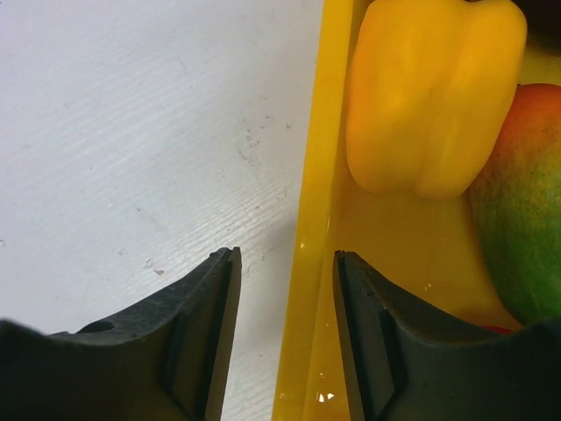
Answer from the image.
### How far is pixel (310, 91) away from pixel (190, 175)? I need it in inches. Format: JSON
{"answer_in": 3.2}

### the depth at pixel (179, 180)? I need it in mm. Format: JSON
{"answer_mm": 212}

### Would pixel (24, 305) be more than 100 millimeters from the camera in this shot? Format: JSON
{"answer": true}

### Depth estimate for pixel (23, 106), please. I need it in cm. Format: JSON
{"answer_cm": 21.9}

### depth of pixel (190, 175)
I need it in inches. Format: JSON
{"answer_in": 8.3}

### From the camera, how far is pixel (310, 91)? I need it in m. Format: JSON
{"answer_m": 0.209}

